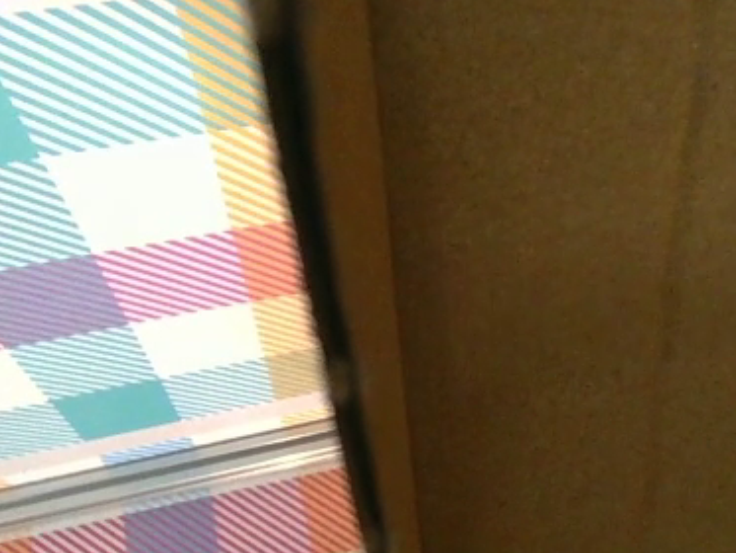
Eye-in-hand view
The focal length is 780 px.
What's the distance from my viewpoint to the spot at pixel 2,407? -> Looks like 62.7 cm.
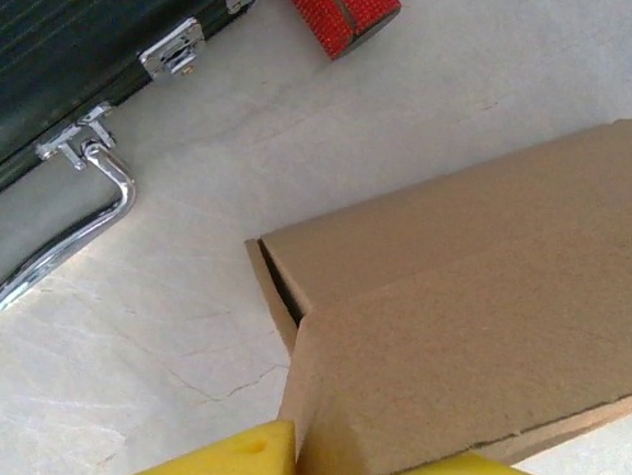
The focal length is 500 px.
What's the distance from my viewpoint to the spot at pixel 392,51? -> Looks like 25.0 cm.
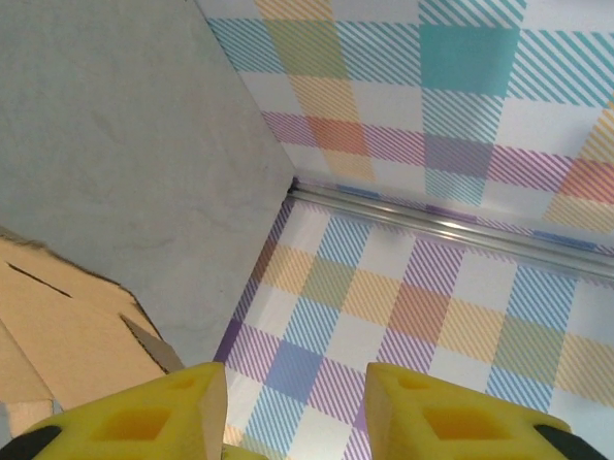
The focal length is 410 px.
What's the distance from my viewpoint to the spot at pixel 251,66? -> Looks like 54.2 cm.
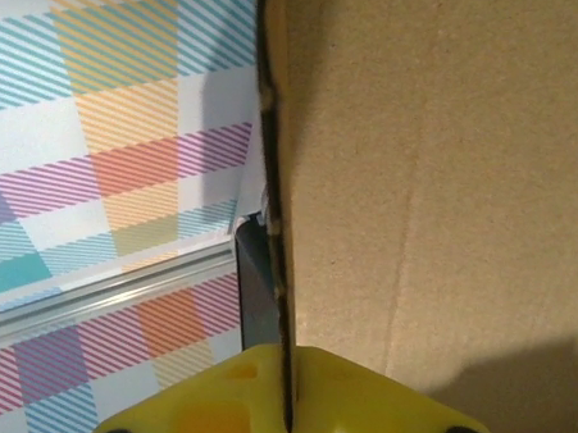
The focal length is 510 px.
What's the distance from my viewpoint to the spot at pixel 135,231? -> Looks like 65.6 cm.
